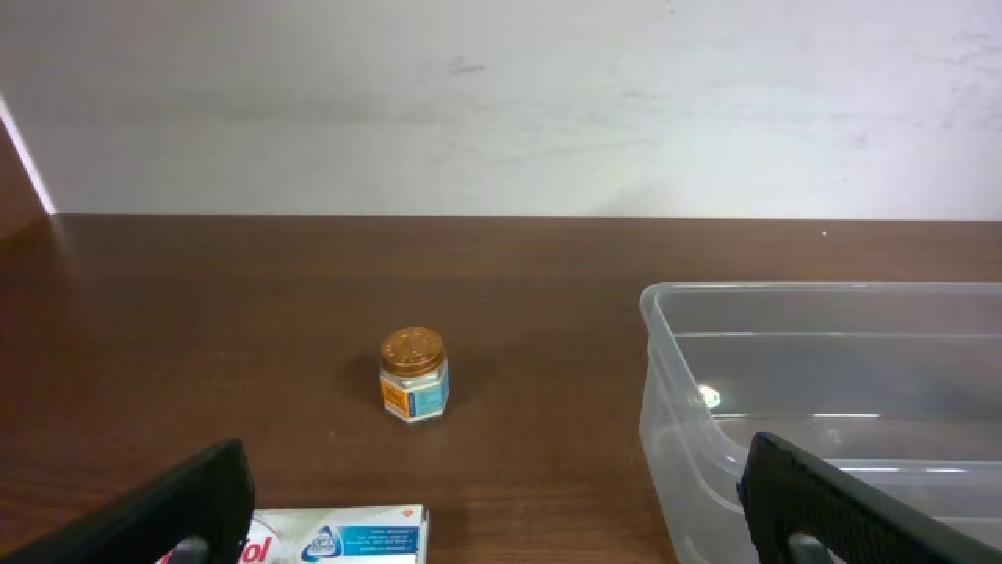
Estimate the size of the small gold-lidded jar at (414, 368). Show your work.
Real span ≈ 6.1 cm
Opposite edges: (414, 328), (414, 422)
Apparent span = 422 − 328 = 94 px
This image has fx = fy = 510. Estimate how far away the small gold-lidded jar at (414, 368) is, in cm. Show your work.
Depth = focal length × real span / apparent span = 510 × 6.1 / 94 = 33.1 cm
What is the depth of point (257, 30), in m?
0.534
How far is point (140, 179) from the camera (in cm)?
61.3
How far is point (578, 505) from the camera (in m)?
0.285
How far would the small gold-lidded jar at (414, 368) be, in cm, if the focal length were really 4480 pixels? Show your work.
Depth = focal length × real span / apparent span = 4480 × 6.1 / 94 = 290.7 cm
